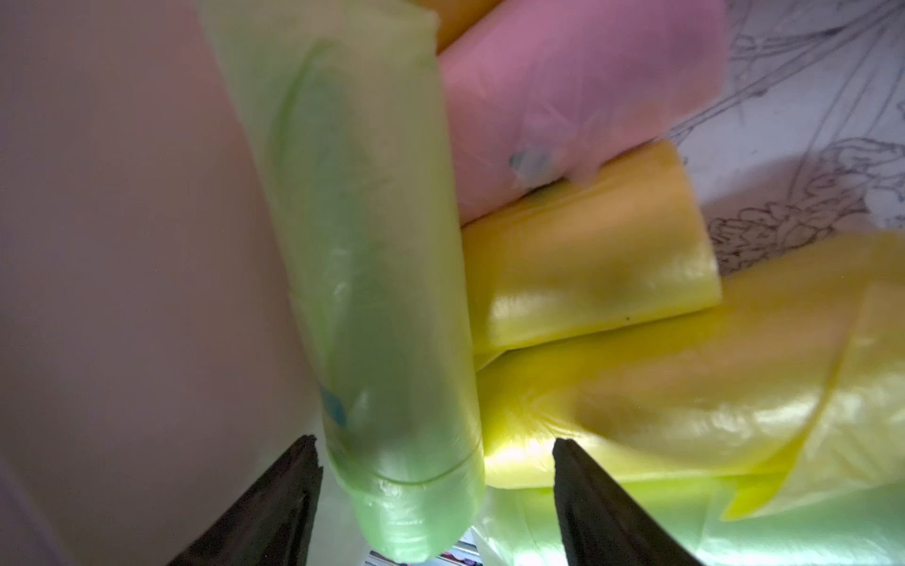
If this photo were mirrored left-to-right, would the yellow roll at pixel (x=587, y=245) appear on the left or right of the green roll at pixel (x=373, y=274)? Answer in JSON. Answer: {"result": "left"}
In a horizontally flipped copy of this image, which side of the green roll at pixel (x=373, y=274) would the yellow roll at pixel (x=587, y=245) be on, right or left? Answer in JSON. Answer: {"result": "left"}
